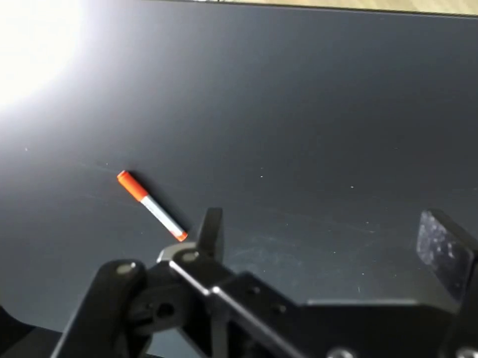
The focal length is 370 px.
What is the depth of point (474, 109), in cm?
40.1
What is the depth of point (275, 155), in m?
0.480
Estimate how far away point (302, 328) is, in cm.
7.7
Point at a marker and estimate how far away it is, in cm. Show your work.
Position in the image: (127, 182)
Edge pixels: (119, 173), (185, 238)
Span in the image = √((185 - 119)² + (238 - 173)²) = 93 px
Real span ≈ 14.2 cm
Distance from the camera = focal length × real span / span in the image = 370 × 14.2 / 93 = 56.5 cm
